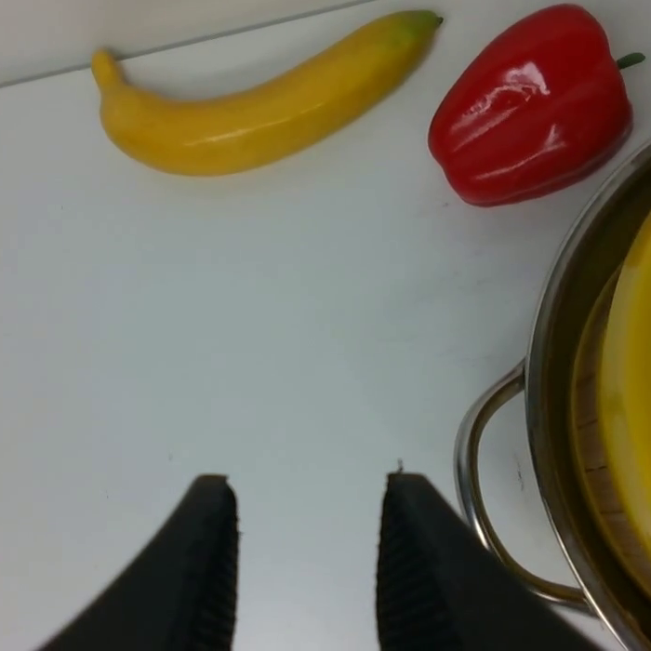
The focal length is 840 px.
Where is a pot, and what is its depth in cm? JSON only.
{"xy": [609, 598], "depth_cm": 31.1}
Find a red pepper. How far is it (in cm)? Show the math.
Position in the image: (531, 124)
Opposite edges: (471, 62), (599, 165)
Span in the image = √((599 − 471)² + (165 − 62)²) = 164 px
Actual span ≈ 7.4 cm
Distance from the camera = focal length × actual span / span in the image = 840 × 7.4 / 164 = 37.9 cm
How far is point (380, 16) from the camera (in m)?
0.458
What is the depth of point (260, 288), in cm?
43.3
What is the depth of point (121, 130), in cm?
43.3
